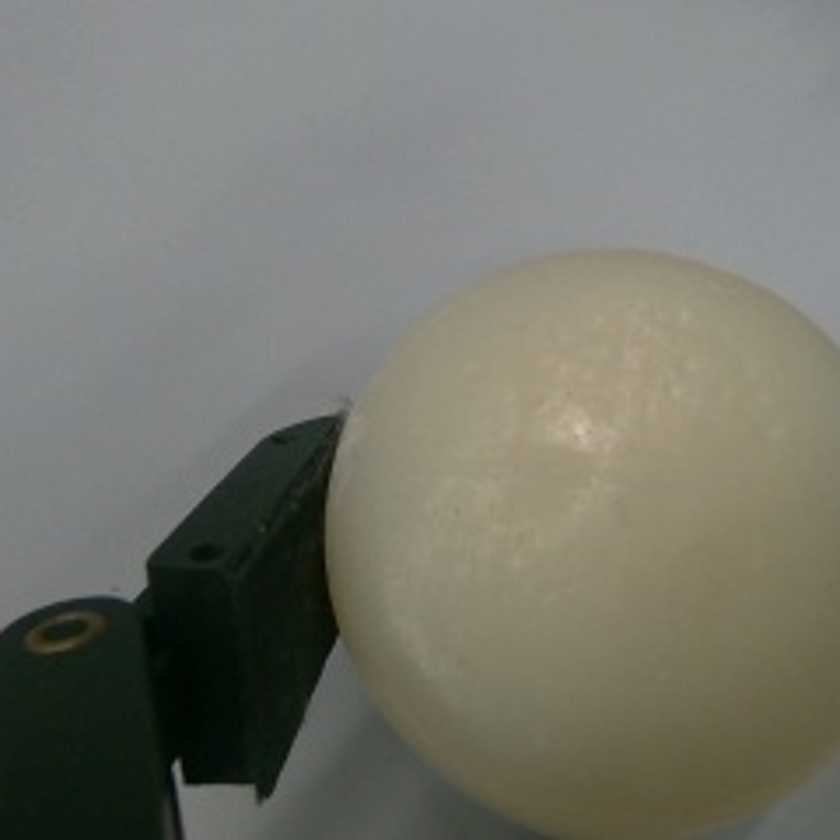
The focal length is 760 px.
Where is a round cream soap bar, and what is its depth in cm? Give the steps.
Position in the image: (624, 533)
Endpoints: (411, 334), (831, 754)
Size in pixels = √((831 - 411)² + (754 - 334)²) = 594 px
Real size ≈ 5.6 cm
Distance from the camera = focal length × real size / size in pixels = 760 × 5.6 / 594 = 7.2 cm
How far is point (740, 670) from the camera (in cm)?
6.4
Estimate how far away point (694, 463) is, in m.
0.068
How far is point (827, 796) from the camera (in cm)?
11.4
